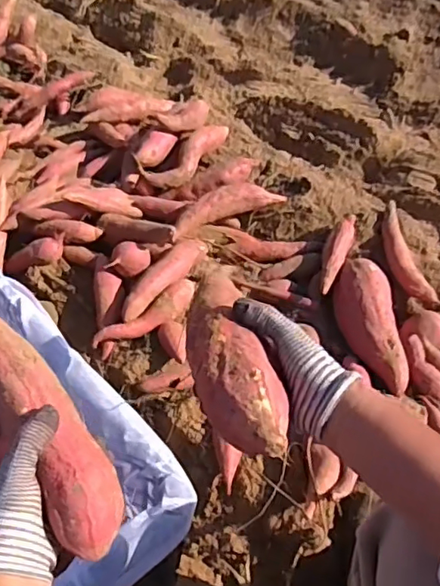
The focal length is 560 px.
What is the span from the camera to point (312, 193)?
1.246 meters

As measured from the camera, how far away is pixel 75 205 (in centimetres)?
116.7

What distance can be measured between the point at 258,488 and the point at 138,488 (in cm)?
26.8

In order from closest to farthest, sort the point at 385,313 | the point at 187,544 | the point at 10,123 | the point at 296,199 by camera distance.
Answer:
the point at 187,544, the point at 385,313, the point at 296,199, the point at 10,123

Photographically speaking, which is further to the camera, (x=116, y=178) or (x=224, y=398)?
(x=116, y=178)

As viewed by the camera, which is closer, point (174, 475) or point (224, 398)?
point (224, 398)

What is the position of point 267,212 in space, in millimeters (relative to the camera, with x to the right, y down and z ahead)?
(97, -165, 1247)

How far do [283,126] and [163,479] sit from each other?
1.110 metres

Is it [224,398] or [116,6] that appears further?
[116,6]

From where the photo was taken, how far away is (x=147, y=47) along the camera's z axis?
174.6cm

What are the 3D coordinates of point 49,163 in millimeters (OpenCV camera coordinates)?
(-414, -304, 1367)

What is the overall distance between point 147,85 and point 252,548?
128.3cm

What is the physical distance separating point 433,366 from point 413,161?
23.52 inches

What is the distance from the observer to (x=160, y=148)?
4.162ft

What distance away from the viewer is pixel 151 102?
1.443 meters

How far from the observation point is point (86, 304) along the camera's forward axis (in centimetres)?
107.9

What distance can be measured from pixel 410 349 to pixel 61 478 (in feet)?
2.454

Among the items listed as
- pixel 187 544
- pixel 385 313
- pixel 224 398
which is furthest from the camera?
pixel 385 313

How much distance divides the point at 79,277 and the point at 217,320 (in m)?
0.707

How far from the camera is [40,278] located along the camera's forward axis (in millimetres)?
1144

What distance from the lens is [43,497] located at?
404mm

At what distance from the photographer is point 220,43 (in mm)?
1854

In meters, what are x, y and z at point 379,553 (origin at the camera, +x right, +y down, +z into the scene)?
(0.138, 0.230, 0.481)
